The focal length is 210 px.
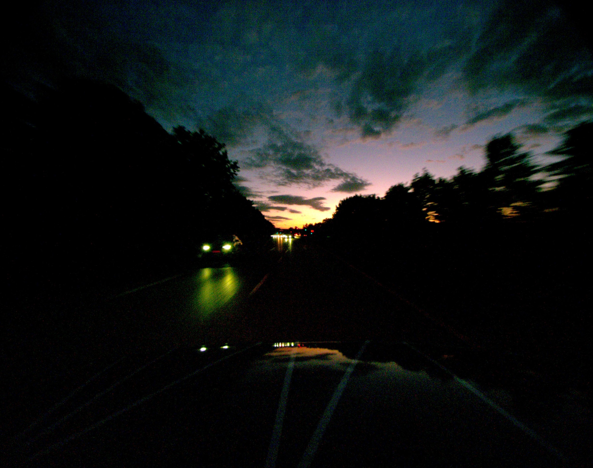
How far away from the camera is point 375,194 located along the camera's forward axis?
5227 cm

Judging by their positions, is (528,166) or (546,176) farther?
(528,166)

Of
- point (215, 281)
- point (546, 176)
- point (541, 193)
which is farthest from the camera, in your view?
point (541, 193)

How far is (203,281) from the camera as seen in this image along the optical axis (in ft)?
25.1

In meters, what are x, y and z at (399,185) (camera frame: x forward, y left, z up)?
(34.63, -16.94, 8.38)

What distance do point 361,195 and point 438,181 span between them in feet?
99.1

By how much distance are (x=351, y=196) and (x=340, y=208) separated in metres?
5.01

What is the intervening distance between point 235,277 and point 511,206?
25.1 meters

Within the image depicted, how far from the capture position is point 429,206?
2919 cm

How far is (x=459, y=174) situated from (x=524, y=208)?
28.8 ft

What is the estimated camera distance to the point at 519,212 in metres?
17.5

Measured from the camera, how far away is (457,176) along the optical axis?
2491 centimetres

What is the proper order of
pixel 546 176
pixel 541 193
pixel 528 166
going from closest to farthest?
1. pixel 546 176
2. pixel 541 193
3. pixel 528 166

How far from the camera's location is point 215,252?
12806 millimetres

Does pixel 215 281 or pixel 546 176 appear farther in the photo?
pixel 546 176

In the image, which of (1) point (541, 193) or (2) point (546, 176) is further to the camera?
(1) point (541, 193)

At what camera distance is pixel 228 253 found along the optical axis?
517 inches

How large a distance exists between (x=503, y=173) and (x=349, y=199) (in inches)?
1751

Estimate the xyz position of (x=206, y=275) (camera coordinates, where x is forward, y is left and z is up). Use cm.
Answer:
(888, 387, -165)

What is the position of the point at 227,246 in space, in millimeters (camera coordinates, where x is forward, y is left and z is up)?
(13295, 4484, -667)

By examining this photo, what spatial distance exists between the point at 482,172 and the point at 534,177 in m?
4.46

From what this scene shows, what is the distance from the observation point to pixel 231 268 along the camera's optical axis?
1056 cm

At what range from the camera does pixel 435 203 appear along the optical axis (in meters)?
28.9
